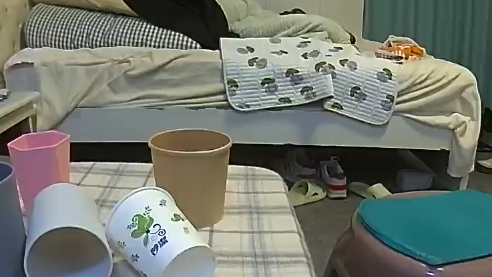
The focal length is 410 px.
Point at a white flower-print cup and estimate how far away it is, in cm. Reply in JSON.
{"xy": [158, 239], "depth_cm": 30.8}
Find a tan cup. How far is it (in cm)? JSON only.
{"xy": [190, 172], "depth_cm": 40.6}
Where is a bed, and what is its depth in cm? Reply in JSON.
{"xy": [243, 80], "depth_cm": 143.7}
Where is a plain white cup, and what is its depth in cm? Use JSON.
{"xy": [66, 243], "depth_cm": 33.2}
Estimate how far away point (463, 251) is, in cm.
45.2
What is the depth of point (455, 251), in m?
0.451
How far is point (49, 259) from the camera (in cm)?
32.3
